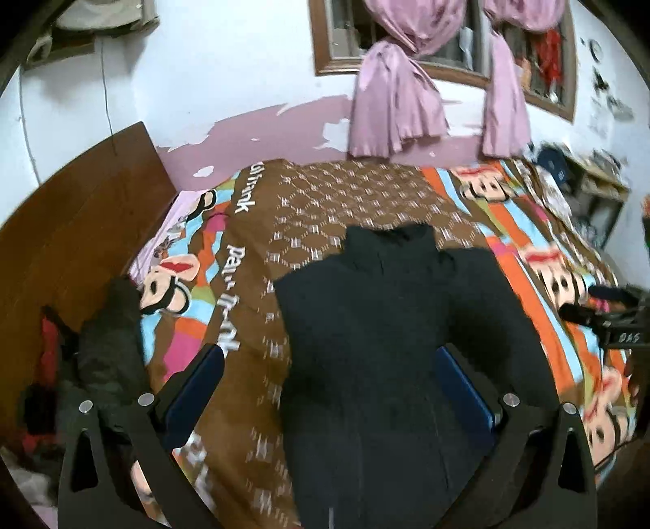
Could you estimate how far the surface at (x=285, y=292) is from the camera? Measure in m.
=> 0.490
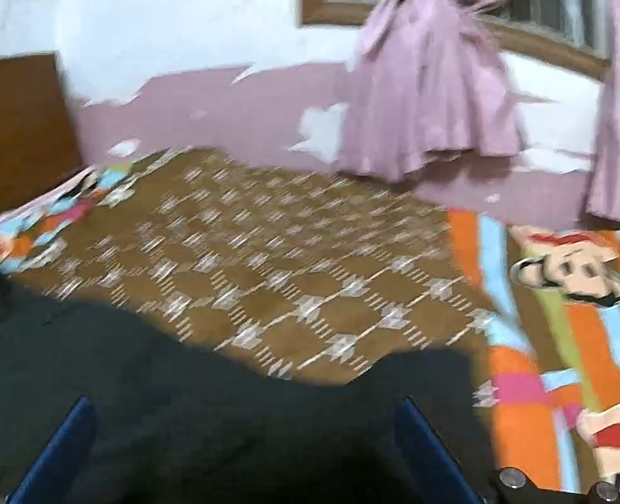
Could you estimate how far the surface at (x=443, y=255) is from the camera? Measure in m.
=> 0.548
